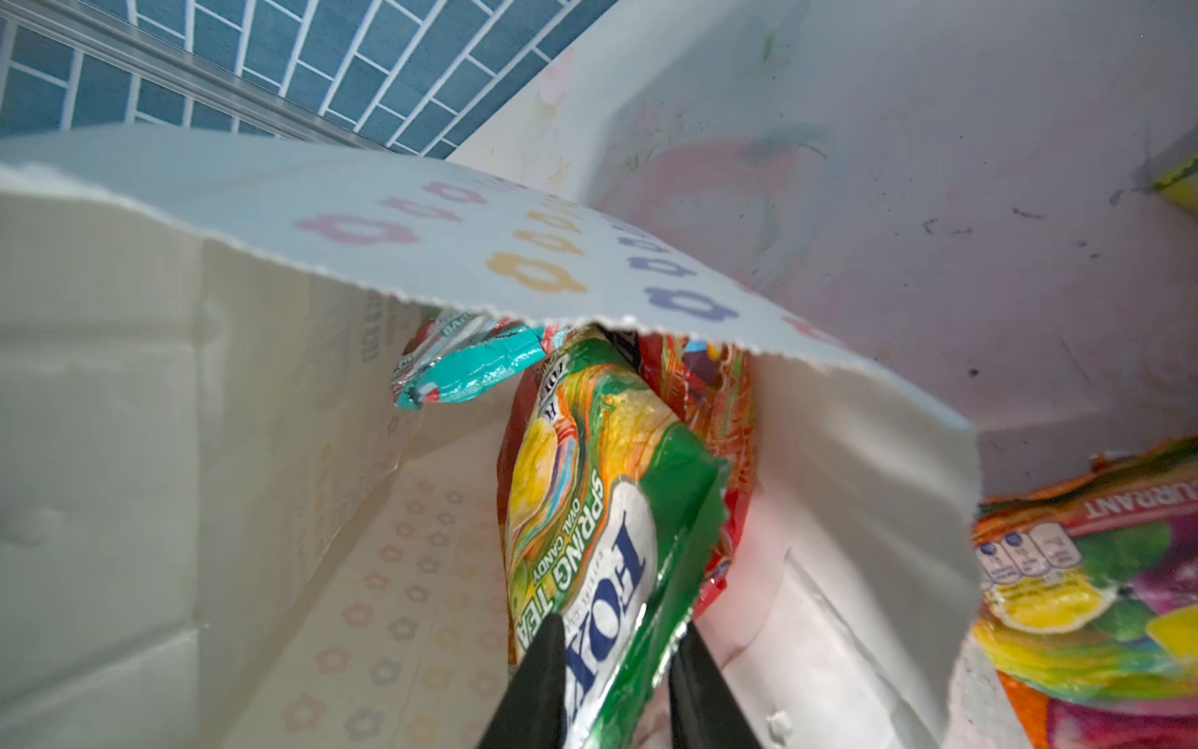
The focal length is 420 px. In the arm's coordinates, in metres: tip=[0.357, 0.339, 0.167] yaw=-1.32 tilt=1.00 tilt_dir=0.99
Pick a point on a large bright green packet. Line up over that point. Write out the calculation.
Large bright green packet: at (618, 482)
Where the gripper would land: (618, 629)
Gap right in the picture ≈ -0.009 m
Gap up in the picture ≈ 0.031 m
Picture right, in the arm's axes = (cos(yaw), sin(yaw)) = (cos(-1.32), sin(-1.32)) = (0.248, -0.969)
Picture up, in the arm's axes = (-sin(yaw), cos(yaw)) = (0.969, 0.248)
Move = gap right * picture right + gap up * picture up = -0.009 * (0.248, -0.969) + 0.031 * (0.969, 0.248) = (0.028, 0.016) m
Target = tip + move = (0.357, 0.339) + (0.028, 0.016) = (0.385, 0.355) m
Length of the move = sqrt(0.028^2 + 0.016^2) = 0.032 m
Already lined up (within 0.02 m)? 0.032 >= 0.02, so no
